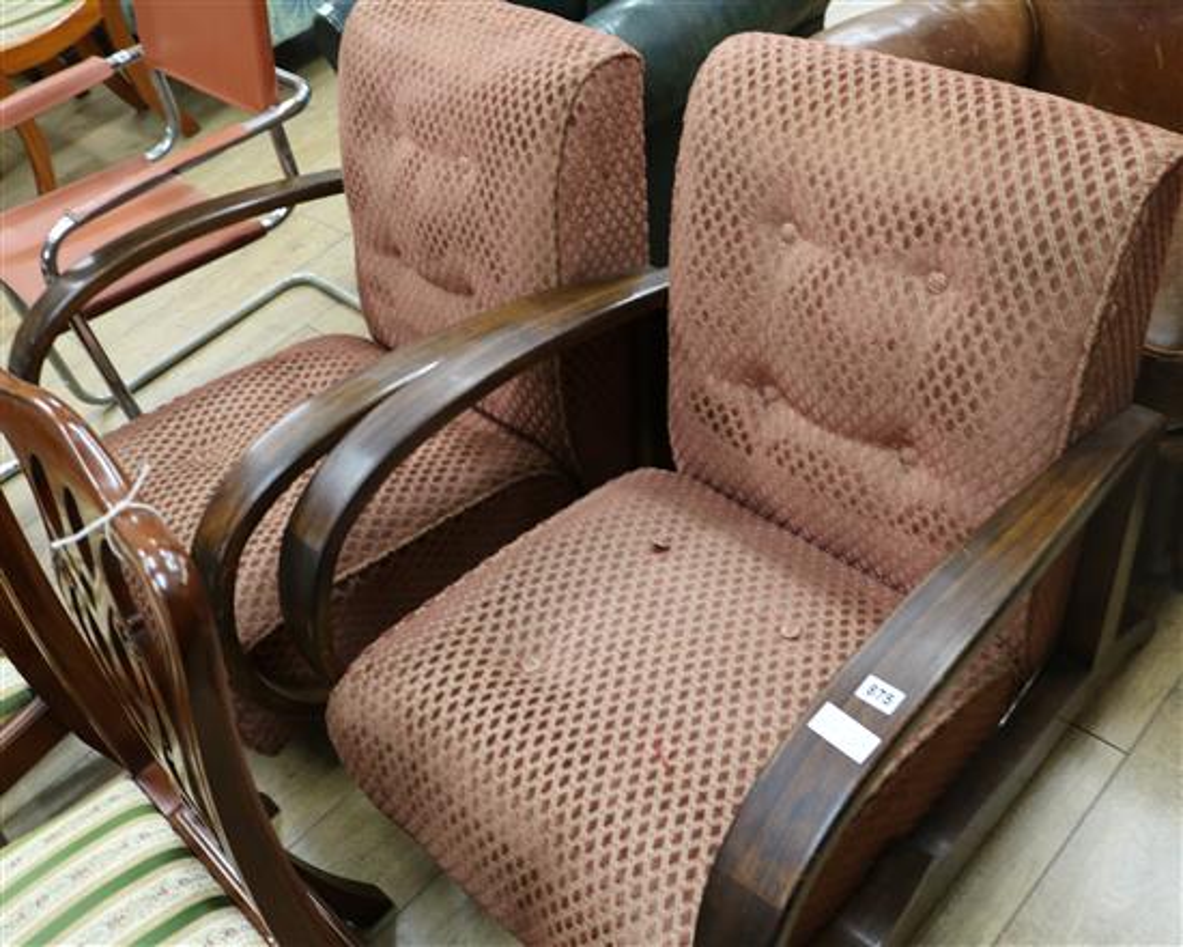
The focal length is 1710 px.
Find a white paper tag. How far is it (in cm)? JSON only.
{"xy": [844, 732], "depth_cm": 133.0}
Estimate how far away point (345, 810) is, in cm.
194.9
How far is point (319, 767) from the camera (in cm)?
199.8
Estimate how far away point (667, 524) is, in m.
1.722
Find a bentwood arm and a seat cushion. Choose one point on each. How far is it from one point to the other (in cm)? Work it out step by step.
Bentwood arm: pixel (426, 416), depth: about 162.1 cm
Seat cushion: pixel (383, 539), depth: about 179.1 cm
Gap across the image: about 13.7 cm
Depth gap = 179.1 - 162.1 = 17.0 cm
Distance = sqrt(gap across the image^2 + depth gap^2) = sqrt(13.7^2 + 17.0^2) = 21.8 cm
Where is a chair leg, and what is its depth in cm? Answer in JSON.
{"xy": [345, 894], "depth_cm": 177.8}
